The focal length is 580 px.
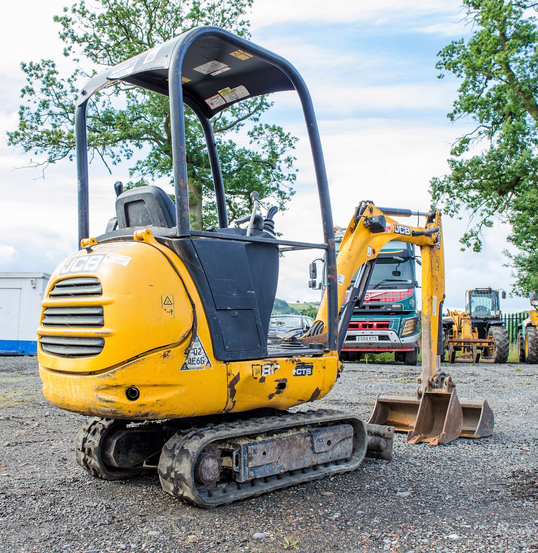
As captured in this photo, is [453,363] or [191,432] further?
[453,363]

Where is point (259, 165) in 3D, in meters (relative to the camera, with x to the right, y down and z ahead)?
(-0.35, -4.08, 21.20)

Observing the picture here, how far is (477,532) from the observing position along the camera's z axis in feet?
11.4

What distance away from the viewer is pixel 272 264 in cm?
428

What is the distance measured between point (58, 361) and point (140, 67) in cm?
207

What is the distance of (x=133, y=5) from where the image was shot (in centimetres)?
2200

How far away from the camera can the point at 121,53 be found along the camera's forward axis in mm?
22094

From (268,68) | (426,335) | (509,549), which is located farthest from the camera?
(426,335)

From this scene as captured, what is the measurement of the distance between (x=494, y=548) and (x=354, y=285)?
2989 mm

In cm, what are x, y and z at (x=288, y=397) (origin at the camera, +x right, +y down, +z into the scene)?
(14, 89, 423)

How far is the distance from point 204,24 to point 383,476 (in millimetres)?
22453

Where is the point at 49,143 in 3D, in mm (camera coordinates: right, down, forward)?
(-7914, -4797, 20766)

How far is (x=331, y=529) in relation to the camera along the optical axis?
11.5ft

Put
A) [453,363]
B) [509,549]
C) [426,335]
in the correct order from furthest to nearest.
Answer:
1. [453,363]
2. [426,335]
3. [509,549]

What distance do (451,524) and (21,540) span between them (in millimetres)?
2596

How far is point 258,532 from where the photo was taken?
344cm

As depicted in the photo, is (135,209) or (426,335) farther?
(426,335)

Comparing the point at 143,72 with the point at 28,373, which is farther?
the point at 28,373

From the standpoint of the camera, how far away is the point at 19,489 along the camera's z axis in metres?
4.35

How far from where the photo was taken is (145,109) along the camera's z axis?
2031cm

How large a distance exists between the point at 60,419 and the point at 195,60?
4914mm

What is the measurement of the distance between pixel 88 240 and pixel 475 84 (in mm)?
22262

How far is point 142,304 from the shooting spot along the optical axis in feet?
11.5
